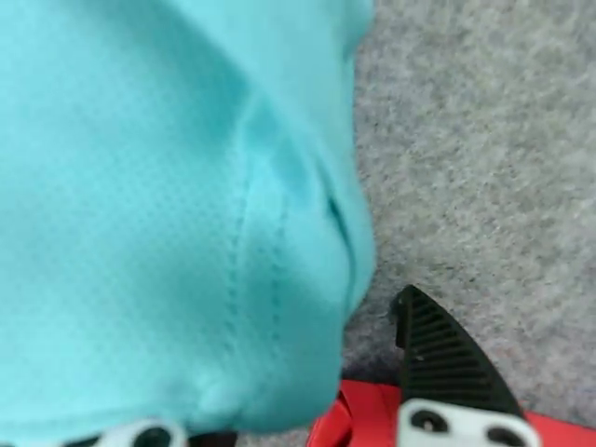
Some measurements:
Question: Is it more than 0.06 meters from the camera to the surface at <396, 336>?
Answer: yes

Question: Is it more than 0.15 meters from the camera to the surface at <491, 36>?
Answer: no

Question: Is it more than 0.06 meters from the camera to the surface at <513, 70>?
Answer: yes

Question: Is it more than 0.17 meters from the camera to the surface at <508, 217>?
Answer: no

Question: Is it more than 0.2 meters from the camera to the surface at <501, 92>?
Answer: no

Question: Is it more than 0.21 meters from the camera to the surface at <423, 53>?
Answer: no

